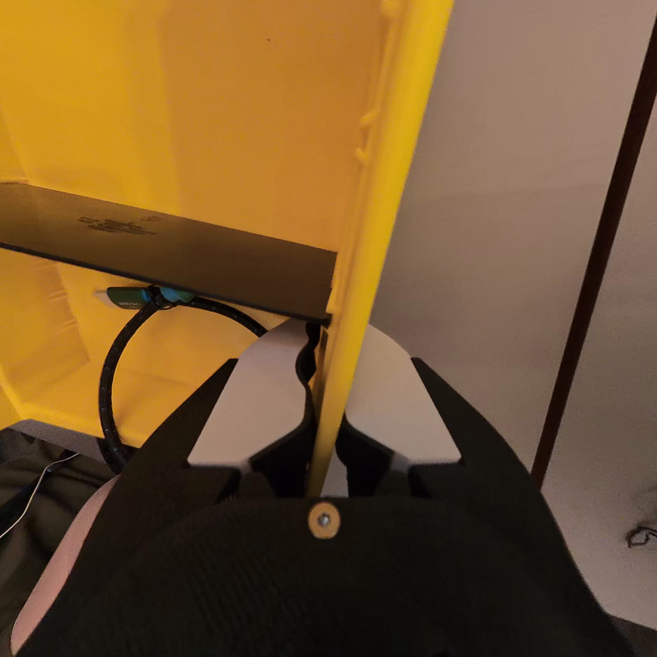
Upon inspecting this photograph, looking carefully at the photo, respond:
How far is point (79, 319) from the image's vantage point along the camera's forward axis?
0.192m

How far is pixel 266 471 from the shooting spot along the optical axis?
0.067 m

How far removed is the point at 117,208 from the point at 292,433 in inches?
5.91

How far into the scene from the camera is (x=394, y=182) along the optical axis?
5.4cm

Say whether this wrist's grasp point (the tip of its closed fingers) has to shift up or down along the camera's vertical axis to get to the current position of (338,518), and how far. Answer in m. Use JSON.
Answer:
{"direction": "down", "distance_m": 0.042}

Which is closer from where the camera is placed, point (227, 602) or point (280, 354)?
point (227, 602)

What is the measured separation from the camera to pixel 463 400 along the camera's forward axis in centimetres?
8.0

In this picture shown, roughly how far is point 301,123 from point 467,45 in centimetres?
8.5

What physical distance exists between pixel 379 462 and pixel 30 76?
220 mm

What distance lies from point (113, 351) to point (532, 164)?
0.788 ft

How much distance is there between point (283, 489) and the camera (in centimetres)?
8.3

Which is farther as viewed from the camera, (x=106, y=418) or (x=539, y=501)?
(x=106, y=418)

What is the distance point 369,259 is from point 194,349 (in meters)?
0.171

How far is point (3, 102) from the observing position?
0.134 meters

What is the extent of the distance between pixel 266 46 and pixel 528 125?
0.397 feet

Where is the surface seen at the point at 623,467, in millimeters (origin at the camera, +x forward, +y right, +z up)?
(181, 194, -92)

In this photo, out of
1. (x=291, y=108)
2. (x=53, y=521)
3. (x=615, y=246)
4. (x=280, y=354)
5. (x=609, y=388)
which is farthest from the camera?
(x=53, y=521)

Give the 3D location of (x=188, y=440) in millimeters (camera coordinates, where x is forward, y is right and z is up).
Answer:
(69, -35, -28)

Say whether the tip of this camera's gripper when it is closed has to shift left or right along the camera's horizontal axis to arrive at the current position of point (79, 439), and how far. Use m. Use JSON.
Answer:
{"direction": "left", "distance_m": 0.321}

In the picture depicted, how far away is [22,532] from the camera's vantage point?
0.353 meters

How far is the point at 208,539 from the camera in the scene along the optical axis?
0.048 metres

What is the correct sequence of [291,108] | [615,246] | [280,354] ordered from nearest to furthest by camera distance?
[280,354], [291,108], [615,246]

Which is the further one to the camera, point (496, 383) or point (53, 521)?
point (53, 521)

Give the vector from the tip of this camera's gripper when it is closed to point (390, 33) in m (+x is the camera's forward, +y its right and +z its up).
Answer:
(-0.085, 0.015, 0.058)

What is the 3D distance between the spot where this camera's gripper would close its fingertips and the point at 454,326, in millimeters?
79

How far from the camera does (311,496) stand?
9.3cm

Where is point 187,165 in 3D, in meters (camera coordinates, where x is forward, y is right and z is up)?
(0.138, -0.071, 0.082)
